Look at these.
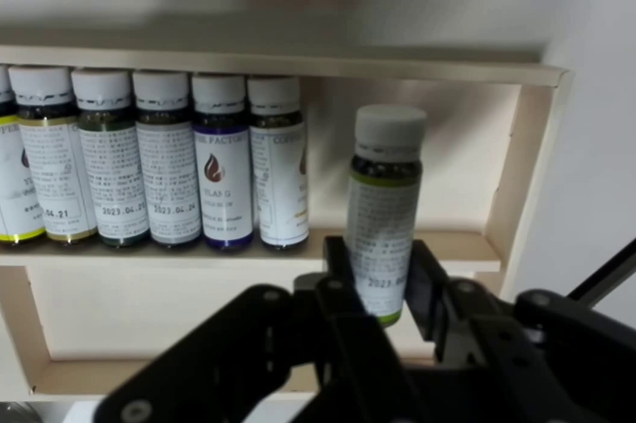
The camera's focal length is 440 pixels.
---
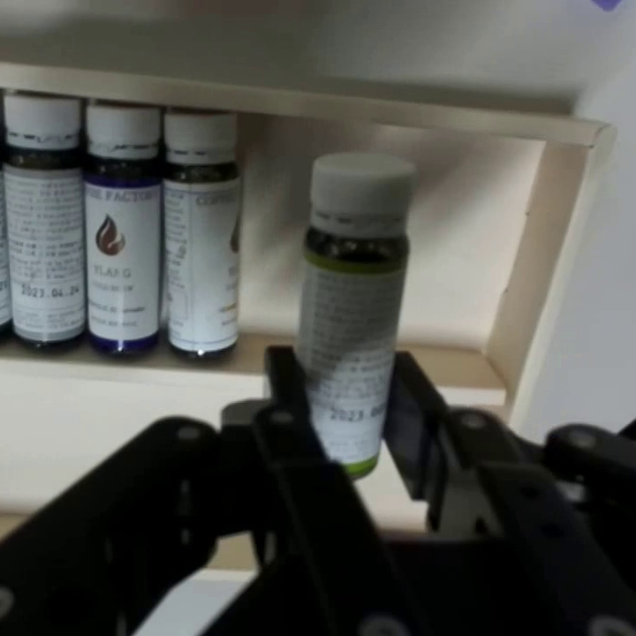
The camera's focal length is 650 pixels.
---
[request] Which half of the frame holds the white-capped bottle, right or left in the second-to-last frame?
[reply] left
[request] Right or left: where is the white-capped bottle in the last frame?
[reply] left
